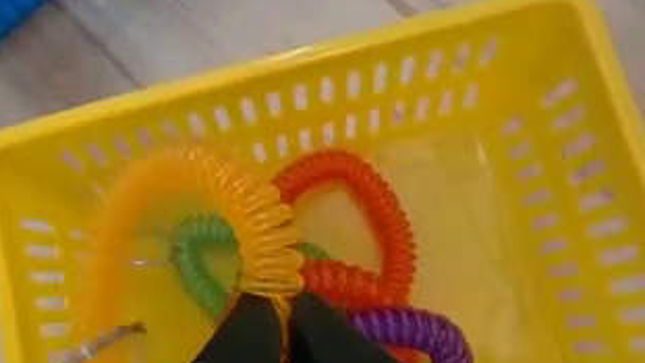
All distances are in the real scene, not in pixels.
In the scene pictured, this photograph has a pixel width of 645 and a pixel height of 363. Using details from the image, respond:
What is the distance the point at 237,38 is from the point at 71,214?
0.082 metres

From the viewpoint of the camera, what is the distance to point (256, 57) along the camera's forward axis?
0.734ft

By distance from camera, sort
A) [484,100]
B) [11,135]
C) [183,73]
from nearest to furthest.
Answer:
[11,135] → [484,100] → [183,73]

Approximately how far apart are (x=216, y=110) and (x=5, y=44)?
0.341 feet

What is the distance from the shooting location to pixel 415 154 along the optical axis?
8.44 inches

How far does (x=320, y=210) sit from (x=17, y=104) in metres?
0.110

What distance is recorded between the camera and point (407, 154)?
21.4 cm

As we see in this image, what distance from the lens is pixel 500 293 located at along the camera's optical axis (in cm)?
20.6

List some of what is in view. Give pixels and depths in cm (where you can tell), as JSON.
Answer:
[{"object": "orange coil", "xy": [268, 243]}, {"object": "purple coil", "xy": [417, 337], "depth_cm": 16.6}, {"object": "red coil", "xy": [355, 206], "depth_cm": 21.0}, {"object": "yellow bin", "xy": [629, 276], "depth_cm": 17.1}]

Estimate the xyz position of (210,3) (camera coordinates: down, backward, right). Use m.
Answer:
(-0.061, -0.228, -0.039)

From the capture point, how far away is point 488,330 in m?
0.203

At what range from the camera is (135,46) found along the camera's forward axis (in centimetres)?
22.4

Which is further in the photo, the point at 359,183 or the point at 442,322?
the point at 359,183

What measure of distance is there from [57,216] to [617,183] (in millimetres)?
141

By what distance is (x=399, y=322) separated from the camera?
0.544 feet

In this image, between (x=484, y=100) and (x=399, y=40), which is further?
(x=484, y=100)

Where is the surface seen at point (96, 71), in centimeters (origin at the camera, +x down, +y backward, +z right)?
(-3.8, -22.2, -7.7)

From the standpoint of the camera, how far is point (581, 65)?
168 mm
